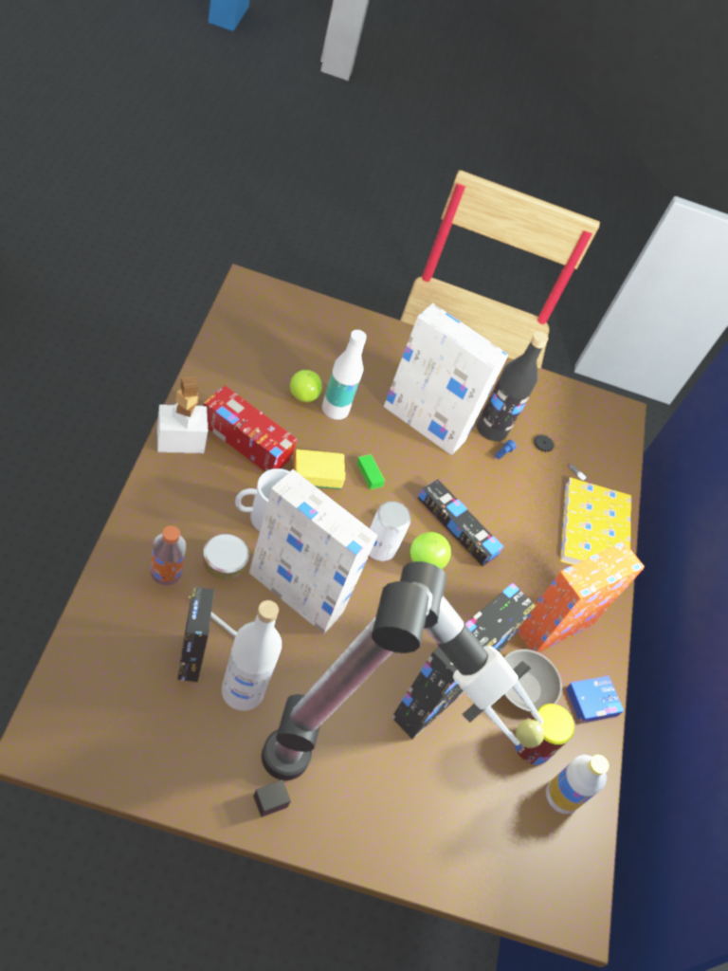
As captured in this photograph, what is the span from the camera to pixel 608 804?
1.796m

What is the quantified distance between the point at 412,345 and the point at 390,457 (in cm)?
24.8

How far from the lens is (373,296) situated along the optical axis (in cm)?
366.1

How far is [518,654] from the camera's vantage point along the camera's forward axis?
1.900 metres

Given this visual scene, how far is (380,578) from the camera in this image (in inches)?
77.29

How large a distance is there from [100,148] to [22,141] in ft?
0.916

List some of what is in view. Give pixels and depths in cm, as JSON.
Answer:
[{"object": "bottle", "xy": [344, 378], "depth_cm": 207.0}]

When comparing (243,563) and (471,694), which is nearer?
(471,694)

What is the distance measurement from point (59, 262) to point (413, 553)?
204.0cm

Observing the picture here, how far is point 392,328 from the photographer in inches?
93.58

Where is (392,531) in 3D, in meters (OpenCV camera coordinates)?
(0.055, 0.087, 1.896)

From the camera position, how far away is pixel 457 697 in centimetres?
183.7

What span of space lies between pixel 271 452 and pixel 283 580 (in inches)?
11.36

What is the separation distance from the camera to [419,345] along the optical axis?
80.61 inches

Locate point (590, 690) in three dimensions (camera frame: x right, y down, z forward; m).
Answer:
(0.428, 0.389, 1.892)

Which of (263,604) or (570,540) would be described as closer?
(263,604)

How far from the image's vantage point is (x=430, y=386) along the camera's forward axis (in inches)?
82.63

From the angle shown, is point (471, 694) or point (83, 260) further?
point (83, 260)
